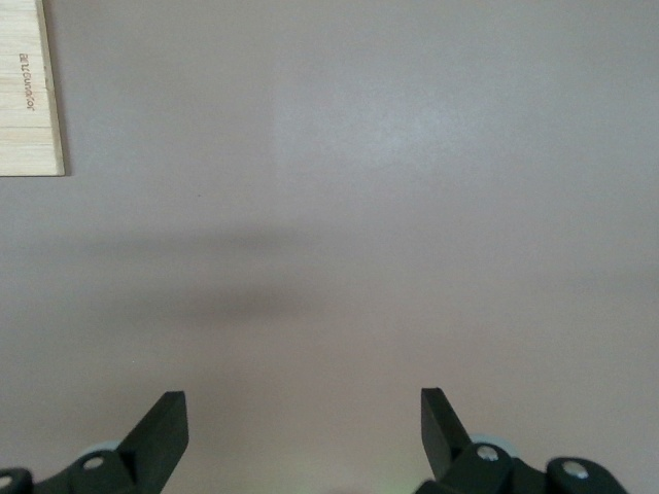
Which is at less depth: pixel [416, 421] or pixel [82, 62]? pixel [82, 62]
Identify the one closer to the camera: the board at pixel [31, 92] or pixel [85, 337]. the board at pixel [31, 92]
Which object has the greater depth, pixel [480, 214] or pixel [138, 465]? pixel [480, 214]
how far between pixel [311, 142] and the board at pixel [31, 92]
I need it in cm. about 37.6 centimetres
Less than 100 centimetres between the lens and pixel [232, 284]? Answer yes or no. yes
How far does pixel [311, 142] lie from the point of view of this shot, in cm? about 56.3 centimetres
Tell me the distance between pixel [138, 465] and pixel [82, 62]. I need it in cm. about 59.6 centimetres
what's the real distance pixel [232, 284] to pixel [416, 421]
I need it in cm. about 37.3 centimetres
